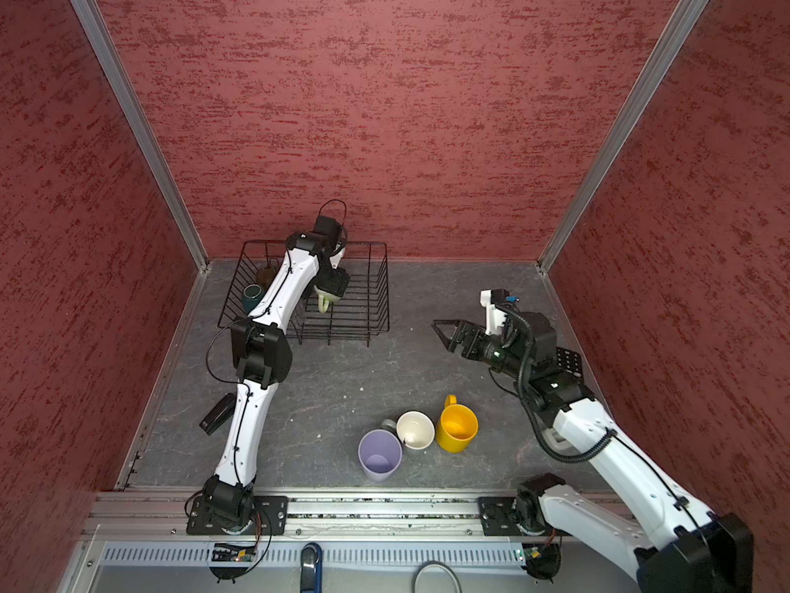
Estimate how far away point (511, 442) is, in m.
0.864
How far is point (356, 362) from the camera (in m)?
1.000
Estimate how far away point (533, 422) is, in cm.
55.0
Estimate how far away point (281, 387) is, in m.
0.940
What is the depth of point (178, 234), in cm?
113.9
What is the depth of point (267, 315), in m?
0.632
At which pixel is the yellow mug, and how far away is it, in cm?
(457, 426), 86.4 cm
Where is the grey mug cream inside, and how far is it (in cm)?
(417, 428), 85.9 cm
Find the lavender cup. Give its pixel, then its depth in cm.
(379, 453), 83.1 cm
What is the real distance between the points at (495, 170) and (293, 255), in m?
0.650
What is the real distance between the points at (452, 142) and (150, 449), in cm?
106.1
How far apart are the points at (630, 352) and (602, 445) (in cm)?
57.0
